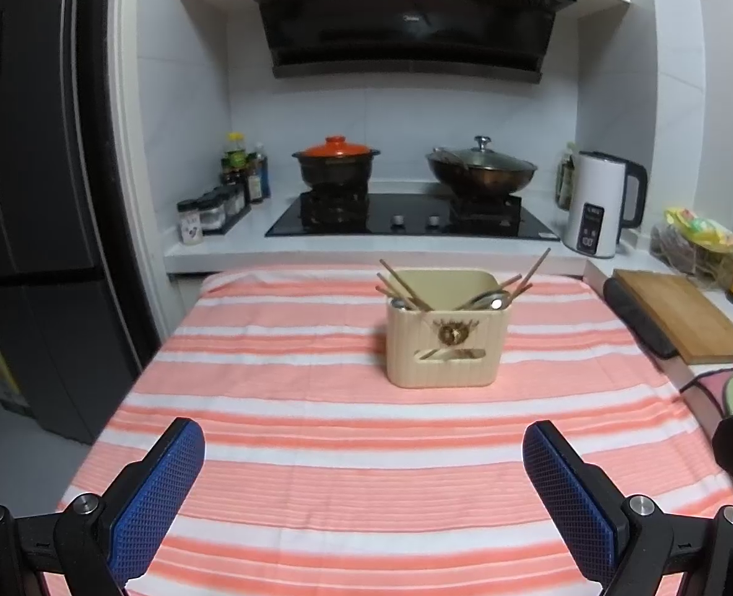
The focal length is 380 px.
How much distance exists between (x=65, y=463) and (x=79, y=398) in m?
0.396

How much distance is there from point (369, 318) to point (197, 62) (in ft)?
3.071

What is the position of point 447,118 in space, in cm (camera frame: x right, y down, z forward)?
(28.1, -62.7, 120.8)

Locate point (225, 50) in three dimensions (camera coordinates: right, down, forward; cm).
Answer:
(-49.3, -88.5, 108.6)

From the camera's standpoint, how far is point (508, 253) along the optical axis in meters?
0.815

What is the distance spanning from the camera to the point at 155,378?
530 mm

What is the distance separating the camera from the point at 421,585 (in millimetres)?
273

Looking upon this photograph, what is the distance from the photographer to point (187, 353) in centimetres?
59.2

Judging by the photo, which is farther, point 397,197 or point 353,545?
point 397,197

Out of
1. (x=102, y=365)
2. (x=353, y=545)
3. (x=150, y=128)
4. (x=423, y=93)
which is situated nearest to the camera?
(x=353, y=545)

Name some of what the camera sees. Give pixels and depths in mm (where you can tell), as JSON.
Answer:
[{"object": "orange-and-white striped cloth", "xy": [340, 522], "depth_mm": 338}, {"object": "lidded dark wok", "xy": [481, 169], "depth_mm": 894}, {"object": "orange lid", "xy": [336, 148], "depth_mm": 998}, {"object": "rectangular wooden cutting board", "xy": [684, 315], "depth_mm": 519}, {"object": "white electric kettle", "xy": [599, 204], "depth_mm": 743}, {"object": "black glass cooktop", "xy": [408, 220]}]

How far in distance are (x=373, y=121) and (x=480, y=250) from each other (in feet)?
2.244

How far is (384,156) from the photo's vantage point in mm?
1287

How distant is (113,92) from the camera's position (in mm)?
603

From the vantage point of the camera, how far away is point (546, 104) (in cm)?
114.2

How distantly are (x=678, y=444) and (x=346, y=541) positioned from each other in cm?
45.3

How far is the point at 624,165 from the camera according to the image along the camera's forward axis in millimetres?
695

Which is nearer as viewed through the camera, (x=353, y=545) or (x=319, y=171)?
(x=353, y=545)
